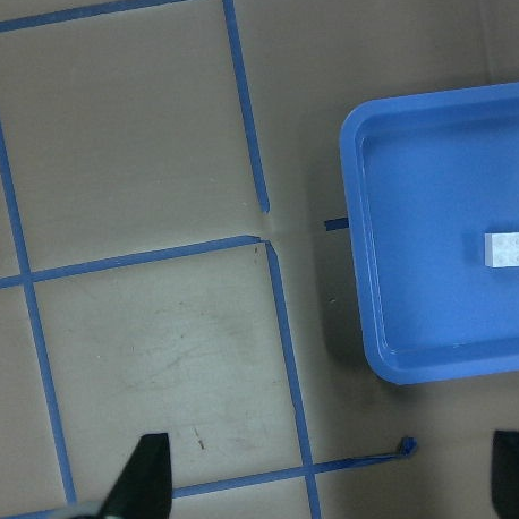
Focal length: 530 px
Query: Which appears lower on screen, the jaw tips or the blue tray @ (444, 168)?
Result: the jaw tips
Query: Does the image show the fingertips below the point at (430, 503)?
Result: no
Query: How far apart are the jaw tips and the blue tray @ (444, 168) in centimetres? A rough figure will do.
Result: 40 centimeters
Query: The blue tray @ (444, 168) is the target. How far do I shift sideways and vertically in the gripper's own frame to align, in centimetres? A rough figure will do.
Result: right: 13 centimeters, up: 10 centimeters
